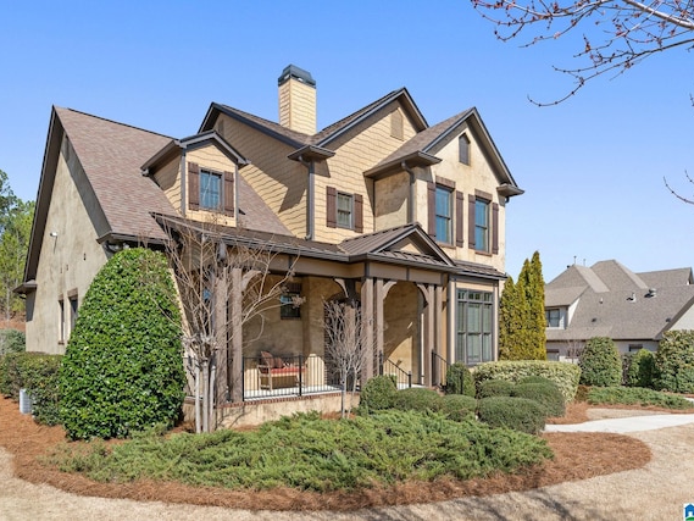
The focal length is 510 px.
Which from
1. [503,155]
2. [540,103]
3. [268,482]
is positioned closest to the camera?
[540,103]

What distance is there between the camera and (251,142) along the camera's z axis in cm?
1784

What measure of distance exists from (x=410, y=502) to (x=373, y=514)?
61 cm

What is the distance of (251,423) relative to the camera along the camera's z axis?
10993 millimetres

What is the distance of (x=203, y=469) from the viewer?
7.28m

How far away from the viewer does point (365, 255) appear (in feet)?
42.7

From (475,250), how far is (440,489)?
42.1ft

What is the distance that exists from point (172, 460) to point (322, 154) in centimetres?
1002

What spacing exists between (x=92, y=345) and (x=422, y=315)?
9480mm

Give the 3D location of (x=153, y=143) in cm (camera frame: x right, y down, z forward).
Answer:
(-677, -409, 1780)

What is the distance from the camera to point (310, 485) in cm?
669

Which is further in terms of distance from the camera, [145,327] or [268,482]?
[145,327]

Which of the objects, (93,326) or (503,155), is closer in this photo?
(93,326)

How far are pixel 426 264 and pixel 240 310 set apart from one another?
5746 mm

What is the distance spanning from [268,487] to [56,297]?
13.0 meters

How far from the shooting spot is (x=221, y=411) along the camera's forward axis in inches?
414

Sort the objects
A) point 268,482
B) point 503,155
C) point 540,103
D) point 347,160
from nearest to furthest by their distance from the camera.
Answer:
point 540,103 → point 268,482 → point 347,160 → point 503,155

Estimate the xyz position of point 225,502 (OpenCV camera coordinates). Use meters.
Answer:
(-1.48, 2.93, 6.21)

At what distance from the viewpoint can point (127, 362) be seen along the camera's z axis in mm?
9624

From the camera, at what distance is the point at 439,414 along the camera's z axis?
10.2 meters

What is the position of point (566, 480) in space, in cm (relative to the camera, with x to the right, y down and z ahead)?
(313, 313, 737)

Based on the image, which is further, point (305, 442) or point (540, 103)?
point (305, 442)

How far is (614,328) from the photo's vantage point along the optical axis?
3252 cm
